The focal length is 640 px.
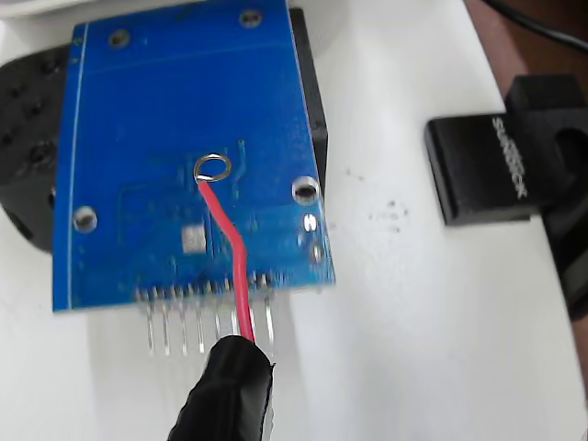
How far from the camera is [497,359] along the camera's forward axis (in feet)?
0.79

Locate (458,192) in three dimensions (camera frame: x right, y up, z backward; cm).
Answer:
(6.2, 1.3, -26.0)

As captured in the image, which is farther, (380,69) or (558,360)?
(380,69)

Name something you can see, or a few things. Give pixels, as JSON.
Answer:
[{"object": "red wire", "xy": [241, 267]}, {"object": "board", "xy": [138, 119]}, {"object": "ring terminal", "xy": [212, 167]}]

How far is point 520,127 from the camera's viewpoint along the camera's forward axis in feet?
0.89

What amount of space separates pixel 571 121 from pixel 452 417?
147 mm

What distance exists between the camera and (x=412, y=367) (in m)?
0.24

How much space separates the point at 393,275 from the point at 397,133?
0.07m

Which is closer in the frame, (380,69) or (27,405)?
(27,405)

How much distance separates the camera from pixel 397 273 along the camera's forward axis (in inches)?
10.19

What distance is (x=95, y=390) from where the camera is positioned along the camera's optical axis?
242mm

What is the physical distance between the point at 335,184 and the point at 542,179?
0.09 metres

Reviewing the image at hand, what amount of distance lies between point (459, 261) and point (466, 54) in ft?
0.38

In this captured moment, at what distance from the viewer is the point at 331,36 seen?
313 millimetres

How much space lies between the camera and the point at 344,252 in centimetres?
26.3

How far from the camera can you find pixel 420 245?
26.4 centimetres

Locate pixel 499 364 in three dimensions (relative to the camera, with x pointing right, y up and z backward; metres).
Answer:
(0.076, -0.057, -0.241)
